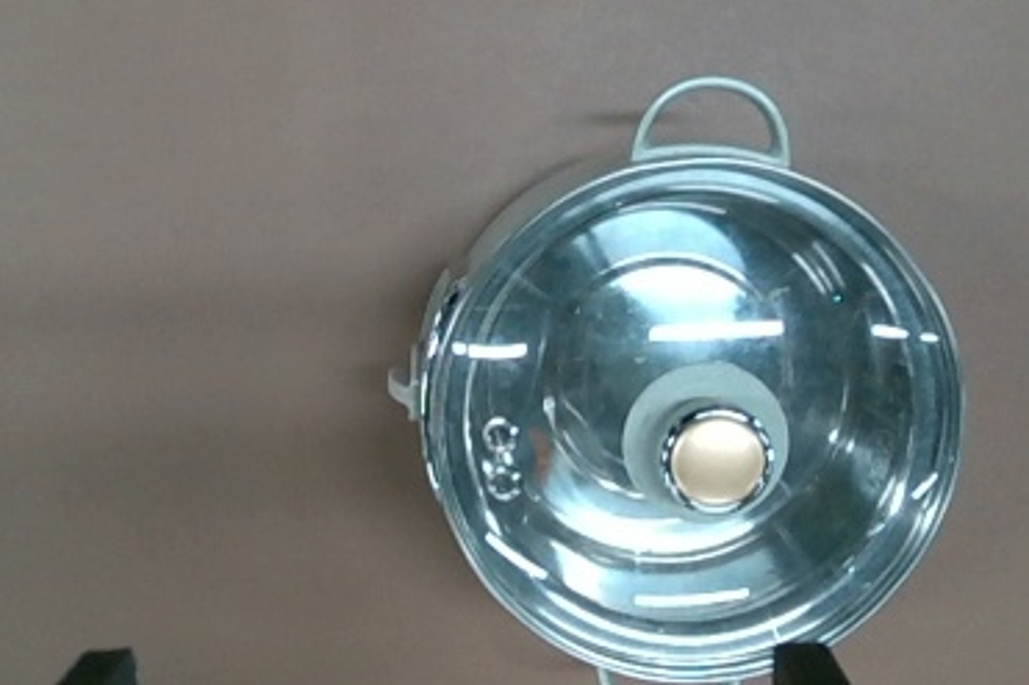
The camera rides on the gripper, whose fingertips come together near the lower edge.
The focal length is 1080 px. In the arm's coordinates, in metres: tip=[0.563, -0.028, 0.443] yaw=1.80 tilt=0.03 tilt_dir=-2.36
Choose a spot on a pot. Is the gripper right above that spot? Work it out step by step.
Pot: pixel (683, 395)
Where the gripper would land: (508, 332)
Offset right in the picture ≈ 0.073 m
Offset up in the picture ≈ -0.017 m
Picture right, in the arm's axes = (cos(yaw), sin(yaw)) = (cos(1.80), sin(1.80)) = (-0.227, 0.974)
Picture up, in the arm's axes = (-sin(yaw), cos(yaw)) = (-0.974, -0.227)
Move = offset right × picture right + offset up × picture up = 0.073 × (-0.227, 0.974) + (-0.017) × (-0.974, -0.227) = (0.000, 0.075) m
Goal = tip + move = (0.563, -0.028) + (0.000, 0.075) = (0.563, 0.047) m
Distance to move = √(0.000² + 0.075²) = 0.075 m
Lined up (within 0.02 m)? 0.075 ≥ 0.02, so no
